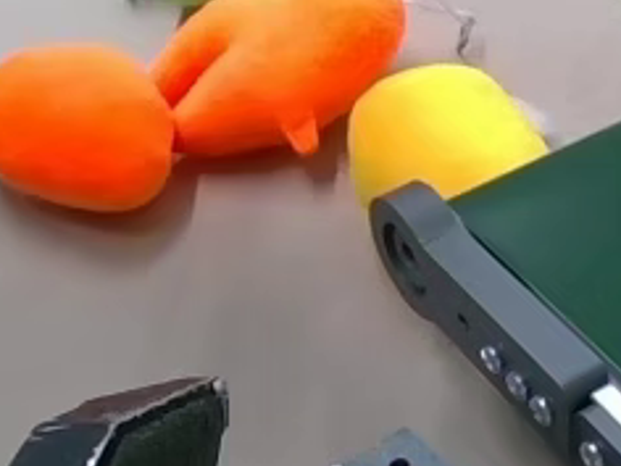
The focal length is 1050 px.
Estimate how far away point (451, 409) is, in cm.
32.5
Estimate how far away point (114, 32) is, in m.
0.491
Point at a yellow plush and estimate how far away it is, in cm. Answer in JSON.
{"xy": [440, 127], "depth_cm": 35.5}
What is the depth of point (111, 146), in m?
0.374
